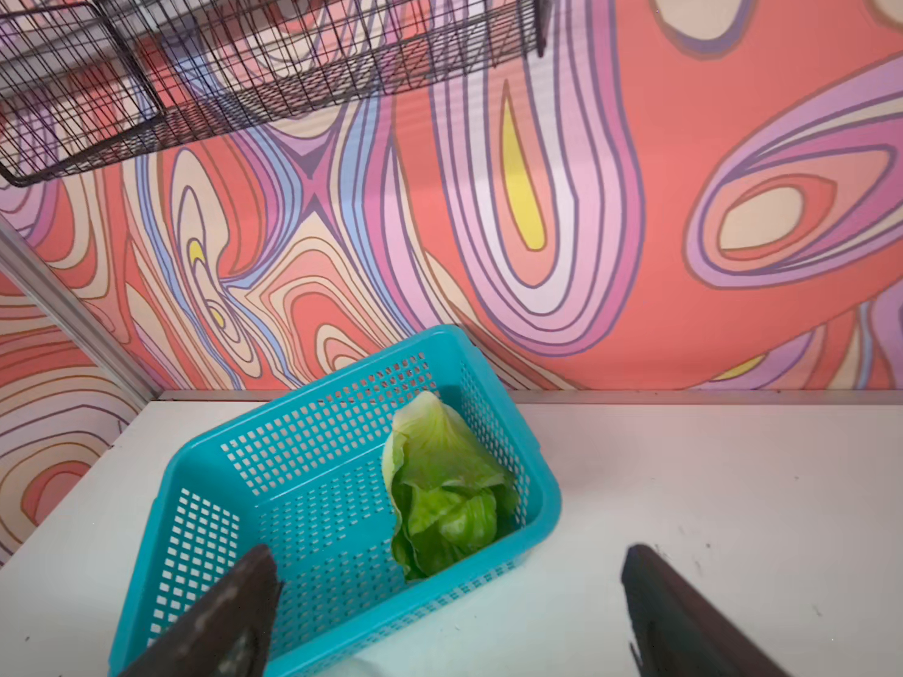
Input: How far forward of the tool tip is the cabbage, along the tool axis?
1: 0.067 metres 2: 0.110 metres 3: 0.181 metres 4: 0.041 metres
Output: 3
